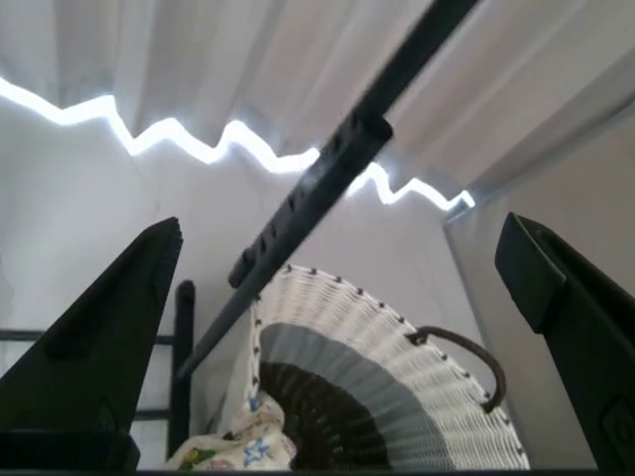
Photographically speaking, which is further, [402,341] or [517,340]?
[517,340]

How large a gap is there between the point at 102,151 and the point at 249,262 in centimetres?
72.4

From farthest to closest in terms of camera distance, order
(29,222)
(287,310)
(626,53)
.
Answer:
(626,53) → (29,222) → (287,310)

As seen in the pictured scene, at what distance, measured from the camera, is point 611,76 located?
1.057 m

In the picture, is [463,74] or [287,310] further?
[463,74]

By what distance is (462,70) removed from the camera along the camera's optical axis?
3.727ft

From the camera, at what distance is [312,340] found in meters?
0.703

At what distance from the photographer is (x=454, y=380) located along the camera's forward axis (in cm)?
59.2

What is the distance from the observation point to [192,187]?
3.534 ft

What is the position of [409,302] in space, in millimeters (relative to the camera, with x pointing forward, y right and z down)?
(1227, 263, 183)

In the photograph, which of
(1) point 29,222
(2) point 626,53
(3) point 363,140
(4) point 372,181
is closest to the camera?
(3) point 363,140

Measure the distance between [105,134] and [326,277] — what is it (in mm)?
757

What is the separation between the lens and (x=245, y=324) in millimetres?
527

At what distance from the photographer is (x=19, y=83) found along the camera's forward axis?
98.7 centimetres

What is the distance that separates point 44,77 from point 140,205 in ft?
1.342

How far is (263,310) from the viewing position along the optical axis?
0.579 meters

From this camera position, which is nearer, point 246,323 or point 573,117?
point 246,323

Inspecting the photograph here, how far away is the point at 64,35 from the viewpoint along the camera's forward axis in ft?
3.225

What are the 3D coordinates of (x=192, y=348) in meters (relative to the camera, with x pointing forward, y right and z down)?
(0.861, -0.252, 0.224)

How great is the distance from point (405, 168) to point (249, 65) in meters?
0.623

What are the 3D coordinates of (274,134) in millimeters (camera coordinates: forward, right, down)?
(1282, -127, -310)

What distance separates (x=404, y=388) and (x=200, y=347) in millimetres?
329

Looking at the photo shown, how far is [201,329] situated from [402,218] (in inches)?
29.47
